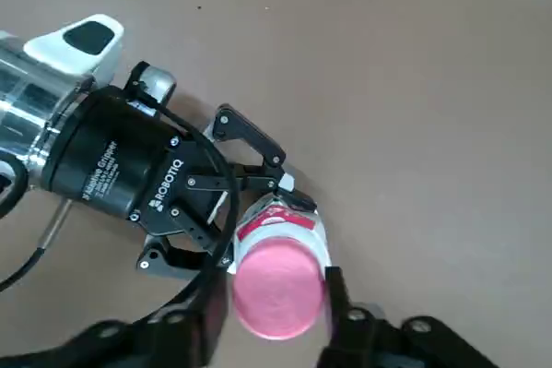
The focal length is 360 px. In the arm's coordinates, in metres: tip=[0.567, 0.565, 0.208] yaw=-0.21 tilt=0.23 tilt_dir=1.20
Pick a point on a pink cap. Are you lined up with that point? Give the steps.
Pink cap: pixel (278, 290)
Where the gripper would land: (276, 280)
Gap right in the image ≈ 0.001 m
Gap up in the image ≈ -0.004 m
Image right, in the arm's axes = (cos(yaw), sin(yaw)) = (cos(-0.21), sin(-0.21)) = (0.978, -0.208)
Image up, in the arm's axes = (-sin(yaw), cos(yaw)) = (0.208, 0.978)
Move = gap right * image right + gap up * image up = 0.001 * (0.978, -0.208) + (-0.004) * (0.208, 0.978) = (0.000, -0.004) m
Target = tip + move = (0.567, 0.565) + (0.000, -0.004) = (0.567, 0.561) m
Distance to move = sqrt(0.000^2 + (-0.004)^2) = 0.004 m
Lined up (within 0.02 m)? 0.004 < 0.02, so yes
